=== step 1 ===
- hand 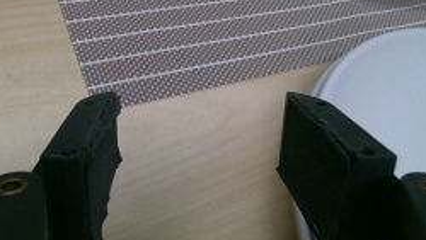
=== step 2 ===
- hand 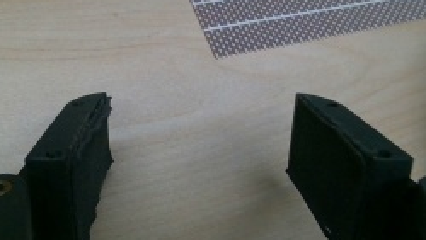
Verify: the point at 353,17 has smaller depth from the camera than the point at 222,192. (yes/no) no
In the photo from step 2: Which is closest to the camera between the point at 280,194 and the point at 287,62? the point at 280,194
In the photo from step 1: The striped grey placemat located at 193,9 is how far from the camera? 19.2 cm
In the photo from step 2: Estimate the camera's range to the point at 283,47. 13.9 cm
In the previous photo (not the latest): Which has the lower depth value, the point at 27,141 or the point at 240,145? the point at 27,141
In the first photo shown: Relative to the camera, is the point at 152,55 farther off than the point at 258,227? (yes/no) yes
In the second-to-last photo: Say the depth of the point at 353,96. 16.6 cm
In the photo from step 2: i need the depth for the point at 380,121 13.4 cm
